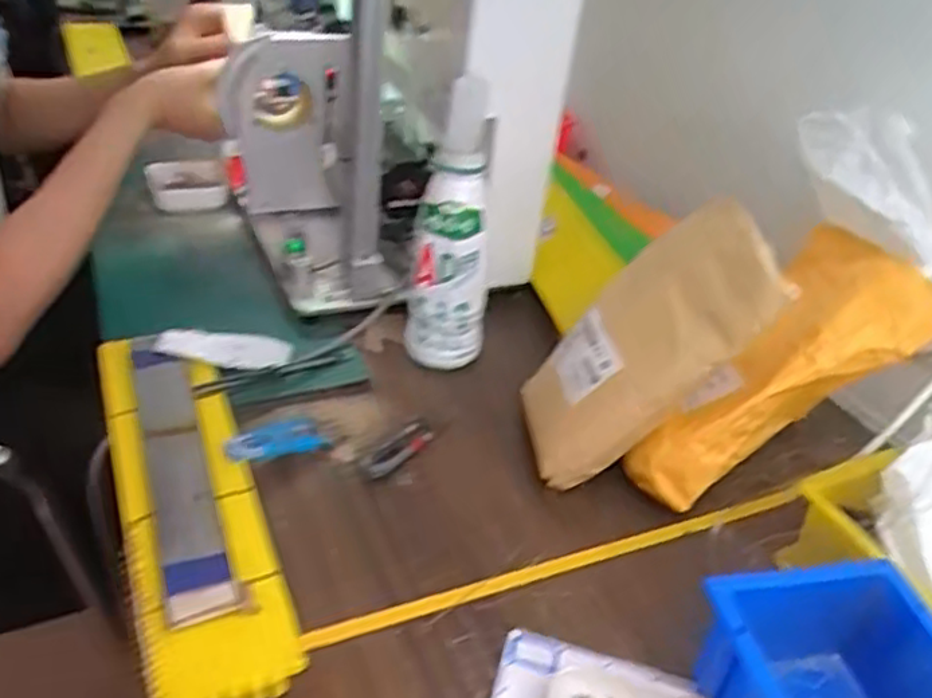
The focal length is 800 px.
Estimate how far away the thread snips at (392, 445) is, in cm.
61.9
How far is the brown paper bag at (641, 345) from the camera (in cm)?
58.6
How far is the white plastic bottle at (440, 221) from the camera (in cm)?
68.1
